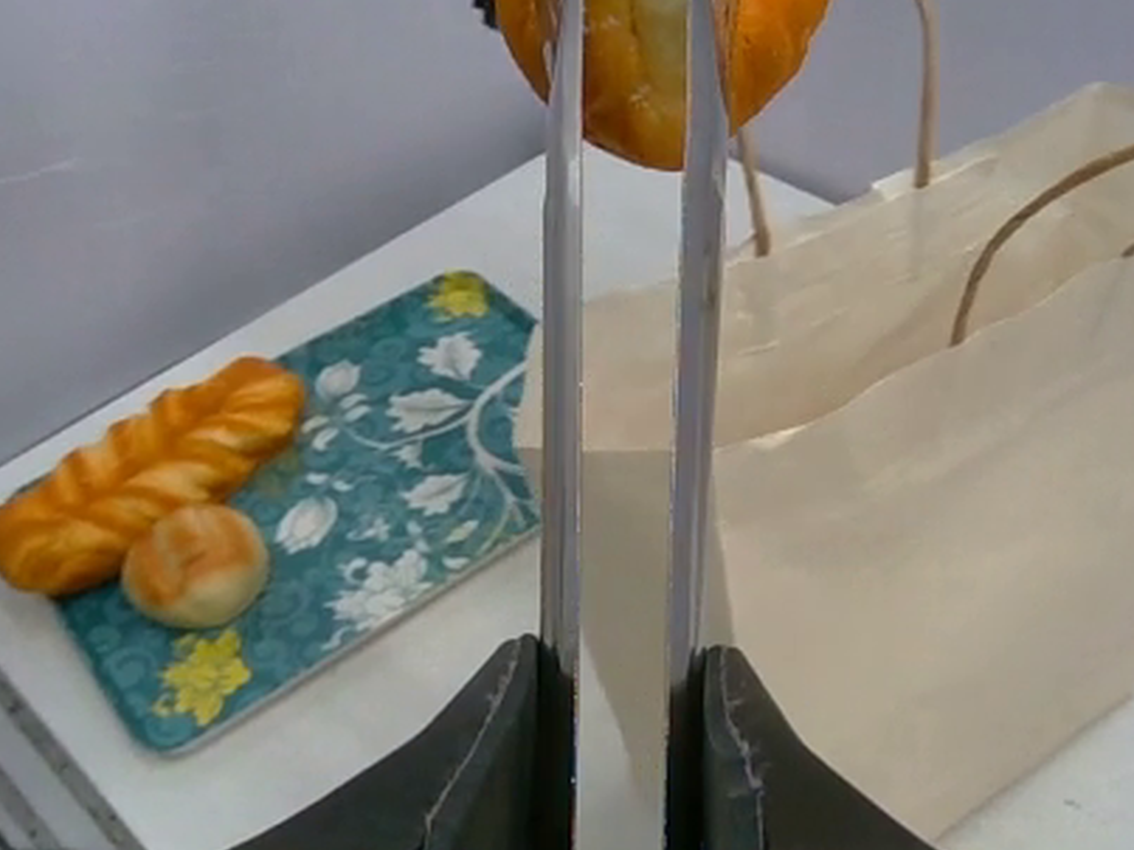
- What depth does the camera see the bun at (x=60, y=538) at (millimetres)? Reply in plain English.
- The z-distance from the camera to the bun at (x=60, y=538) is 656 mm.
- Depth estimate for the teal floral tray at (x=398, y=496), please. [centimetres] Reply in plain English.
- From the lens, the teal floral tray at (x=398, y=496) is about 72.4 cm away.
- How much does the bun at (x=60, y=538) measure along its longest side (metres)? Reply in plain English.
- In real life, the bun at (x=60, y=538) is about 0.223 m long.
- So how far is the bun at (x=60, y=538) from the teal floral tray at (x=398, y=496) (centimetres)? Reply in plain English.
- The Euclidean distance from the bun at (x=60, y=538) to the teal floral tray at (x=398, y=496) measures 20.1 cm.
